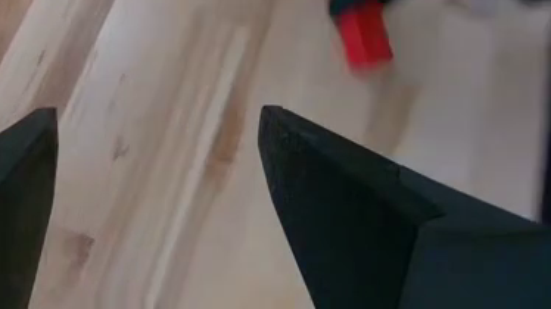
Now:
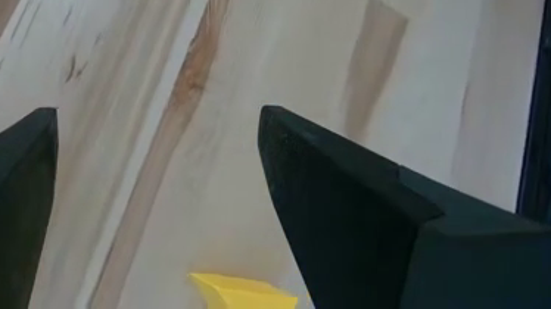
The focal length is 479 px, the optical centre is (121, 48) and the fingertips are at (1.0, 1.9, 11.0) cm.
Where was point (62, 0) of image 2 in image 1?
[108, 90]
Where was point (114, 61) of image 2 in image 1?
[154, 139]
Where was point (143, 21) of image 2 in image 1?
[178, 103]
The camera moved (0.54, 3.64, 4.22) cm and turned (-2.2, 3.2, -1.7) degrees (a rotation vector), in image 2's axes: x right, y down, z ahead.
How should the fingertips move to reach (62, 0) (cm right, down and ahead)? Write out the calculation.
In image 1: (108, 90)
Lens distortion: small
With the camera's turn undone = (108, 90) rotated by (2.2, -3.2, 1.7) degrees = (80, 71)
Parallax in y = 71 − 0 = 71 px
Pixels from centre = 71 − 48 = 23 px
Depth = (focal length × move down − pixels from centre × move ahead) ÷ parallax = (479 × 3.64 − 23 × 4.22) ÷ 71 = (1743.56 − 97.06) ÷ 71 = 1646.5 ÷ 71 = 23.2 cm
Right of the camera = (x − centre x) × depth ÷ focal length = (62 − 121) × 23.2 ÷ 479 = -2.9 cm
Down from the camera = (y − centre y) × depth ÷ focal length = (0 − 48) × 23.2 ÷ 479 = -2.3 cm
Offset = (right, down, depth) − fingertips = (-2.9, -2.3, 23.2) − (1.0, 1.9, 11.0) = (-3.9, -4.2, 12.2) cm
Would closing now pinch that exact spot? no
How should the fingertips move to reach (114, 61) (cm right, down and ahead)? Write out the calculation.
In image 1: (154, 139)
Lens distortion: small
With the camera's turn undone = (154, 139) rotated by (2.2, -3.2, 1.7) degrees = (125, 120)
Parallax in y = 120 − 61 = 59 px
Pixels from centre = 120 − 48 = 72 px
Depth = (focal length × move down − pixels from centre × move ahead) ÷ parallax = (479 × 3.64 − 72 × 4.22) ÷ 59 = (1743.56 − 303.84) ÷ 59 = 1439.72 ÷ 59 = 24.4 cm
Right of the camera = (x − centre x) × depth ÷ focal length = (114 − 121) × 24.4 ÷ 479 = -0.4 cm
Down from the camera = (y − centre y) × depth ÷ focal length = (61 − 48) × 24.4 ÷ 479 = 0.7 cm
Offset = (right, down, depth) − fingertips = (-0.4, 0.7, 24.4) − (1.0, 1.9, 11.0) = (-1.4, -1.2, 13.4) cm
Would closing now pinch that exact spot? no
